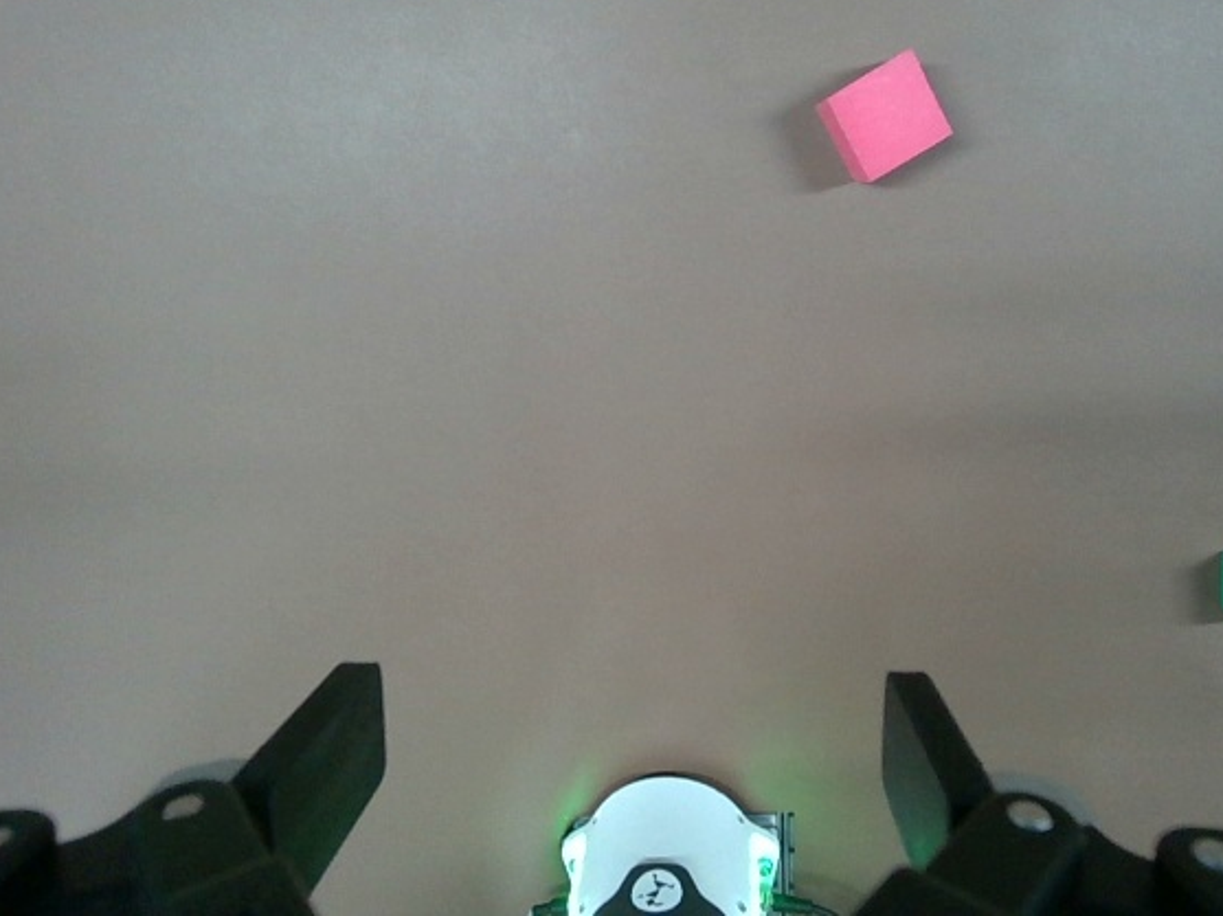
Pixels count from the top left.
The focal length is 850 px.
1. 3 cm wide hole, the pink cube at pixel (883, 119) pass or not
Write 1 for yes and 0 for no.
0
